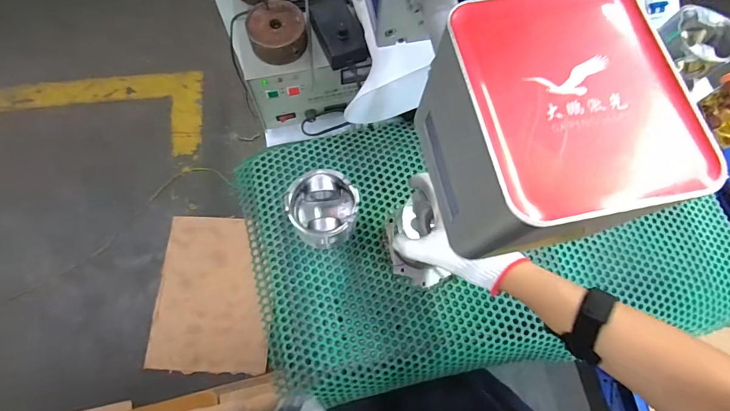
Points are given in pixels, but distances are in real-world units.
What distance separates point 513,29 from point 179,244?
134.3 centimetres

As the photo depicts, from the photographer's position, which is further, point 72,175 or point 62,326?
point 72,175

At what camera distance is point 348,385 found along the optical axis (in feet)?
1.685

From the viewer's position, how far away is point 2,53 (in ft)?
4.661

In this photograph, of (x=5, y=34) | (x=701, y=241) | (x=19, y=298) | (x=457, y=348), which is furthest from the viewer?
(x=5, y=34)

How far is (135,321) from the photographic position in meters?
1.299

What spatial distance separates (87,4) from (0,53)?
0.369 meters

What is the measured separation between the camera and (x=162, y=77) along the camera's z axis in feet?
4.825

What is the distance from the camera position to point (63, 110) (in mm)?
1555

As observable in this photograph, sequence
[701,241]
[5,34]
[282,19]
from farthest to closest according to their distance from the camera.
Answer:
[5,34]
[701,241]
[282,19]

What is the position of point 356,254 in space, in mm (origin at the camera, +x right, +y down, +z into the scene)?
(-13, 70, 555)

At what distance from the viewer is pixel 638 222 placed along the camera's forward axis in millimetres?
602

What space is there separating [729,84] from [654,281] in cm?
32.3

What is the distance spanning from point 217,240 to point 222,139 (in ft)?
1.402

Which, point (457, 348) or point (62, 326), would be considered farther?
point (62, 326)

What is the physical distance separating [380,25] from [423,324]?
1.258 feet

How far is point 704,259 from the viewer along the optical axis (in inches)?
23.28

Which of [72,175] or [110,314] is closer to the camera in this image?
[110,314]

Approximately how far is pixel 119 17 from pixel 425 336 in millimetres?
1833

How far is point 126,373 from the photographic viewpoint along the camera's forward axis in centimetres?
127.9

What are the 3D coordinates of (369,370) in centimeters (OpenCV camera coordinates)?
(0.5, 21.8, 51.5)

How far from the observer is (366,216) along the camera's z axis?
574 millimetres

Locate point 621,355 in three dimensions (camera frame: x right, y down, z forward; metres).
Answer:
(0.217, 0.127, 0.337)
